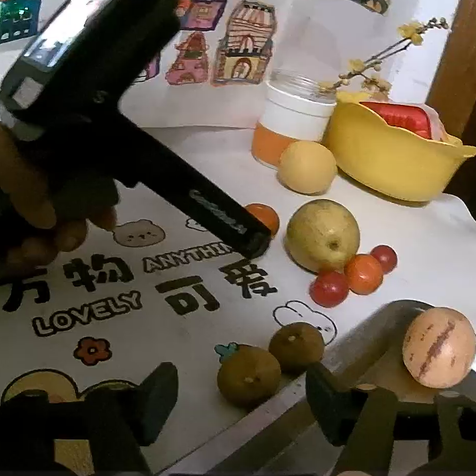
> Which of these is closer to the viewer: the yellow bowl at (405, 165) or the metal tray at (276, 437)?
The metal tray.
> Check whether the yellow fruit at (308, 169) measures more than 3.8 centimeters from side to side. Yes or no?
Yes.
